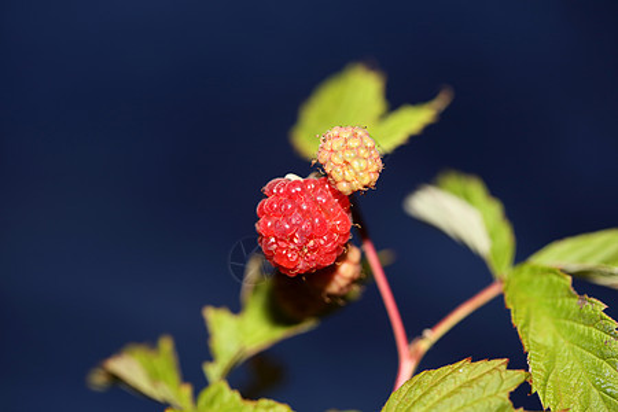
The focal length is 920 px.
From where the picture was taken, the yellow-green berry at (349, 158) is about 14 cm away.
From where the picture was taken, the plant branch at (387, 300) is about 16 cm away.
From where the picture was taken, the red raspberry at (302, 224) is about 15 cm away.
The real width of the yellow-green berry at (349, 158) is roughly 1 cm.
